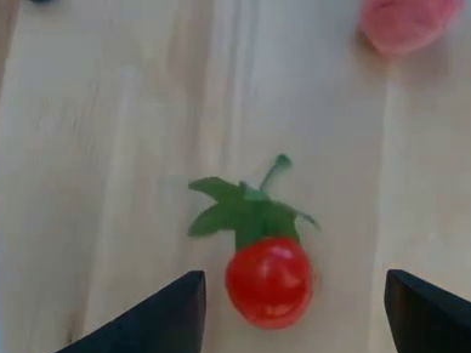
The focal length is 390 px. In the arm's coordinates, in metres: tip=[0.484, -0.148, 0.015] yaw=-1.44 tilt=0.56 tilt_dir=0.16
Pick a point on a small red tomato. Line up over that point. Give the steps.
Small red tomato: at (268, 268)
Spot straight below the gripper: (298, 287)
Gap right in the picture ≈ -0.008 m
Gap up in the picture ≈ 0.005 m
Picture right, in the arm's axes = (cos(yaw), sin(yaw)) = (cos(-1.44), sin(-1.44)) = (0.130, -0.991)
Picture up, in the arm's axes = (-sin(yaw), cos(yaw)) = (0.991, 0.130)
Move = gap right · picture right + gap up · picture up = -0.008 · (0.130, -0.991) + 0.005 · (0.991, 0.130) = (0.004, 0.009) m
New position = tip + move = (0.484, -0.148) + (0.004, 0.009) = (0.488, -0.139) m
Distance to move = √(0.004² + 0.009²) = 0.010 m
Already lined up (within 0.02 m)? 0.010 < 0.02, so yes
